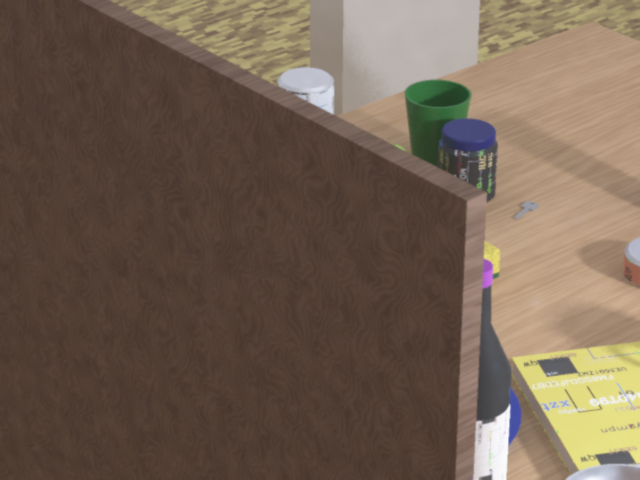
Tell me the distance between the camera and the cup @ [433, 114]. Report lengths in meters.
2.87 metres.

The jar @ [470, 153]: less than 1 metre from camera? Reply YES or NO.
NO.

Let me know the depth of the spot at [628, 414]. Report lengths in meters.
2.38 metres.

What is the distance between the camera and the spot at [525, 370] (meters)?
2.46 metres.

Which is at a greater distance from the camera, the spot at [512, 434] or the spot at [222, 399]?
The spot at [512, 434].

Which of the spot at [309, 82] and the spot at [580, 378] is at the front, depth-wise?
The spot at [580, 378].

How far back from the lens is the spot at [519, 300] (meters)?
2.64 metres.

